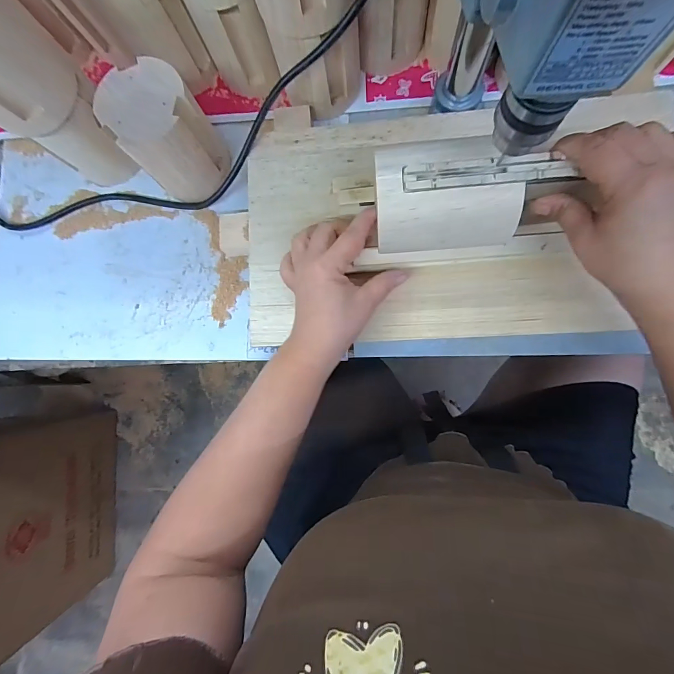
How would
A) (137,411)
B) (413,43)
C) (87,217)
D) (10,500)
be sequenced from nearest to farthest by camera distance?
(413,43) < (87,217) < (10,500) < (137,411)

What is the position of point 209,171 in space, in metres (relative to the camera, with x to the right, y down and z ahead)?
(-0.126, -0.164, 0.363)

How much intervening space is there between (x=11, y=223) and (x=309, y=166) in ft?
1.139

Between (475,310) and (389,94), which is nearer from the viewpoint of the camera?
(475,310)

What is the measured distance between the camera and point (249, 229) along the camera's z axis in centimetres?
35.3

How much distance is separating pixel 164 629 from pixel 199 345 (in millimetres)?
233

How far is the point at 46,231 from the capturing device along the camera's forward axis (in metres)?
0.408

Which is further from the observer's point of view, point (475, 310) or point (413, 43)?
point (413, 43)

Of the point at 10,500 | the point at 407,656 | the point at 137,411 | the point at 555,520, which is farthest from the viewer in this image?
the point at 137,411

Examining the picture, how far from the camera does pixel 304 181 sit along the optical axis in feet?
1.159

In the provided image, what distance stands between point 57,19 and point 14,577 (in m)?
0.995

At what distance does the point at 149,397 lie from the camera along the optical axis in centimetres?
109.6

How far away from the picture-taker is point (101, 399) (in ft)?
3.598

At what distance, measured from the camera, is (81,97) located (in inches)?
12.58

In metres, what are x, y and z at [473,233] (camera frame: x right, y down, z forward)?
(0.100, -0.076, 0.269)

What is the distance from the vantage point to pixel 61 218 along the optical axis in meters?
0.411

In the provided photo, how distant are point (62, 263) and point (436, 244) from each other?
0.398 metres

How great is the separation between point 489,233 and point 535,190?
0.045m

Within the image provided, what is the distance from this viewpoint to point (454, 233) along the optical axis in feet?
0.886

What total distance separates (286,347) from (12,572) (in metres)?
0.930

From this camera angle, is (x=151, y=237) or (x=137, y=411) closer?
(x=151, y=237)

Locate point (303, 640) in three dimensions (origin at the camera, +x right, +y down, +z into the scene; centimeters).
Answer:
(-1.5, 13.0, 15.7)

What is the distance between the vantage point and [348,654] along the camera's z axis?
0.486 feet
